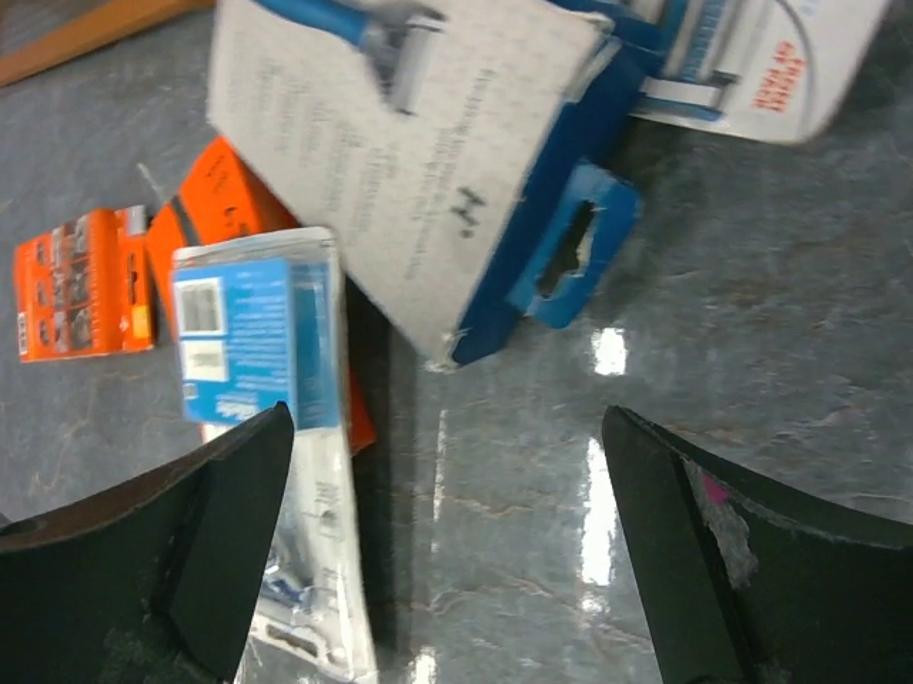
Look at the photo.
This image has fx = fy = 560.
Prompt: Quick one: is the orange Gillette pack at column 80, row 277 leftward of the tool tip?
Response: yes

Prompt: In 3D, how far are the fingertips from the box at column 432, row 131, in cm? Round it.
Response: 9

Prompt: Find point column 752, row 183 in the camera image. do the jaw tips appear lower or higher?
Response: lower

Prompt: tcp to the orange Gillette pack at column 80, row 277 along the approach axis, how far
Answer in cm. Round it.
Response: 21

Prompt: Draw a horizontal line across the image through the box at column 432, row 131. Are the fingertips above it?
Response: no

